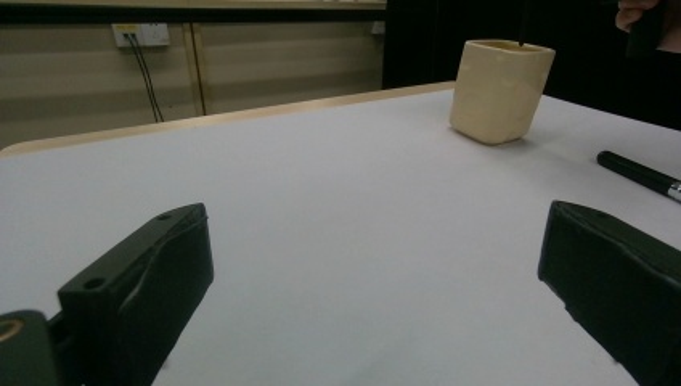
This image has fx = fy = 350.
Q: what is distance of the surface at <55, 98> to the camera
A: 114.5 cm
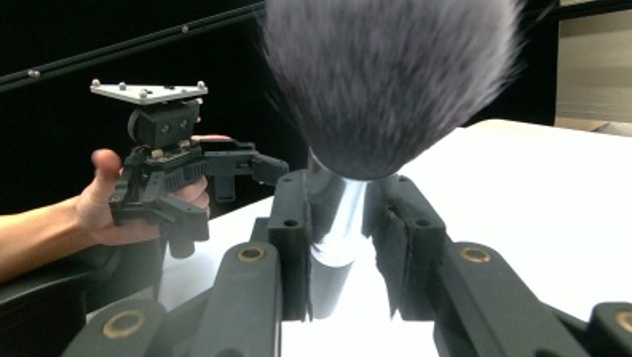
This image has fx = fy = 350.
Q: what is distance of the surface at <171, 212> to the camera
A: 22.6 cm
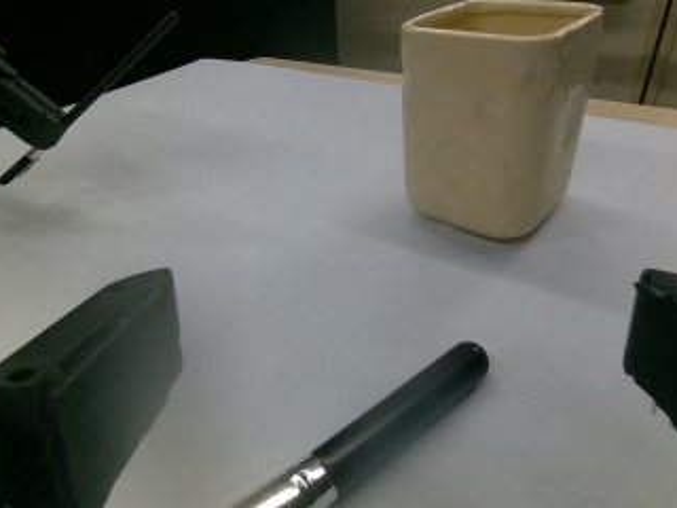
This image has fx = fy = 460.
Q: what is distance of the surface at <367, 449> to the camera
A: 15.4 cm
